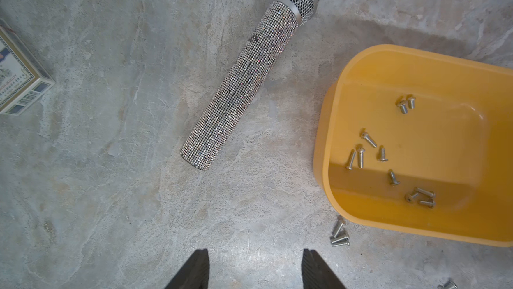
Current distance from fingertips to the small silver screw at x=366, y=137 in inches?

8.3 inches.

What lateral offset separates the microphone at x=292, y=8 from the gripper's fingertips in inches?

Right by 1.4 inches.

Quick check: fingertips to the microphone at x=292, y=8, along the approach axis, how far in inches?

6.9 inches.

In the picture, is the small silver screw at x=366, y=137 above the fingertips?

Yes.

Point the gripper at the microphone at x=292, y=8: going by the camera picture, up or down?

Up.

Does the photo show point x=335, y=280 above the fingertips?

No.

